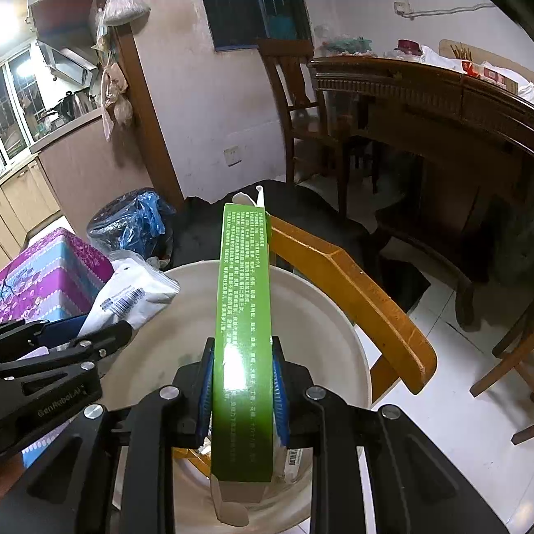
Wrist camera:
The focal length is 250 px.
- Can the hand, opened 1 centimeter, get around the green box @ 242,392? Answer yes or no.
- No
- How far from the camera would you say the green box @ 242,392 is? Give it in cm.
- 9.6 centimeters
